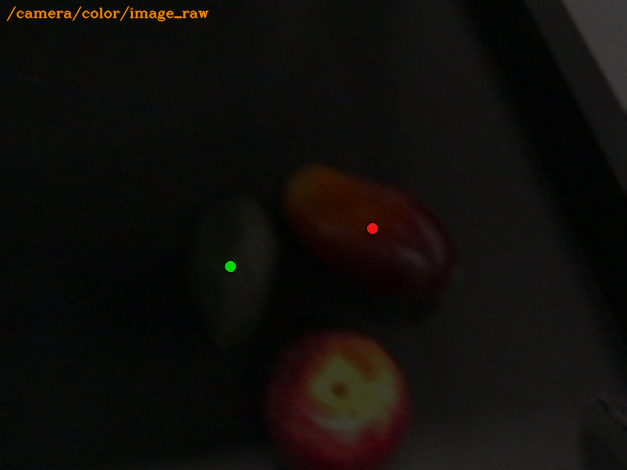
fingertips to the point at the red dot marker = 358 mm
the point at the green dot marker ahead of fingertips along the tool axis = 301 mm
